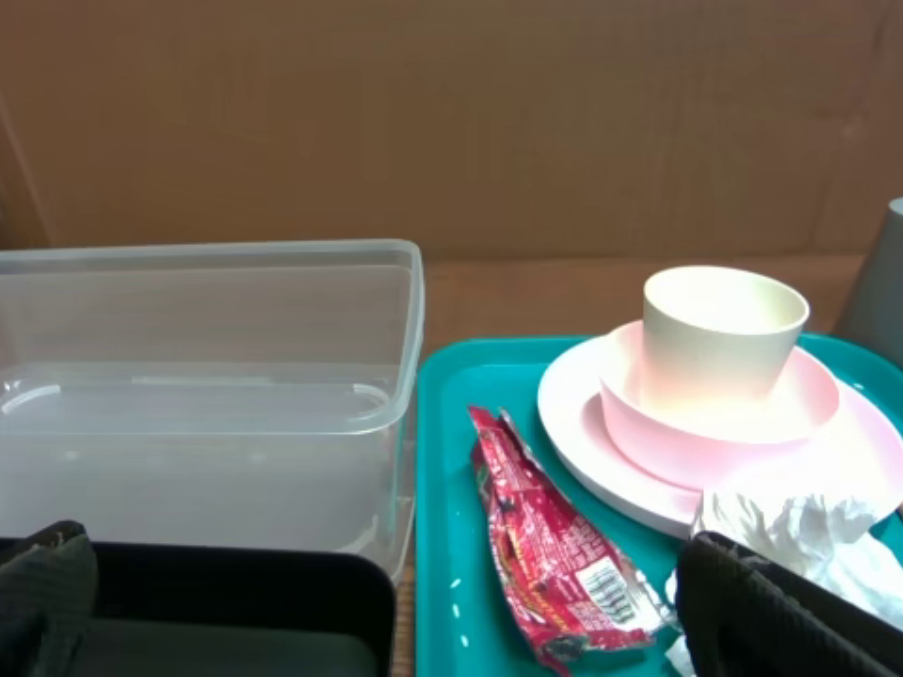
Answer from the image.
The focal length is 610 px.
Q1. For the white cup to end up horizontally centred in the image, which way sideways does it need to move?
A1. left

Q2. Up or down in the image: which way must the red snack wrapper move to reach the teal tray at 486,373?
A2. up

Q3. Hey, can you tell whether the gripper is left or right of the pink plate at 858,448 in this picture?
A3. left

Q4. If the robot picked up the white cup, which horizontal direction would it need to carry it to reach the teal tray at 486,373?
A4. left

